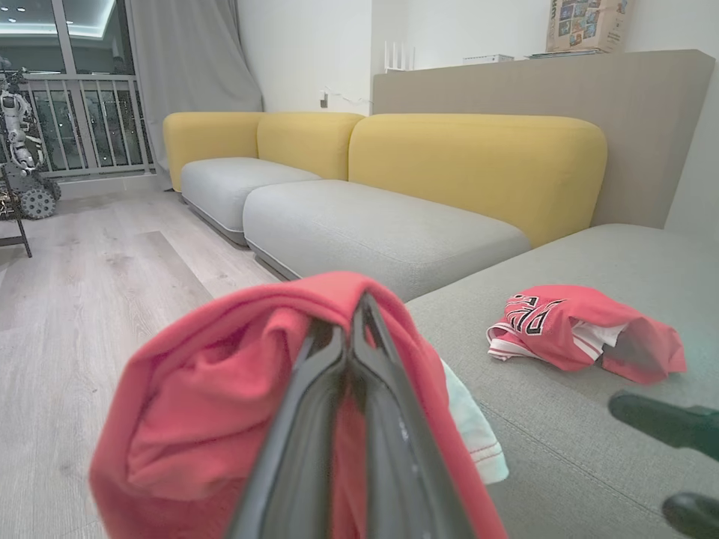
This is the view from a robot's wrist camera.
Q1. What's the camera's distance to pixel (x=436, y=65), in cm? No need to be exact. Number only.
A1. 206

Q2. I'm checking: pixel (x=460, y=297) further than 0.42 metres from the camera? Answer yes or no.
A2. Yes

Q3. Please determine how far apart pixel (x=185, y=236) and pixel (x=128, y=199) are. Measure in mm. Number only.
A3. 1328

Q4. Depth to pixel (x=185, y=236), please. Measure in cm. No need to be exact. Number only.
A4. 210

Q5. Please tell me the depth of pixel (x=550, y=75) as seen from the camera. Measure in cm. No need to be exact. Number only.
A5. 132

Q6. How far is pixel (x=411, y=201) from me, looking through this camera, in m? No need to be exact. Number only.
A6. 1.40

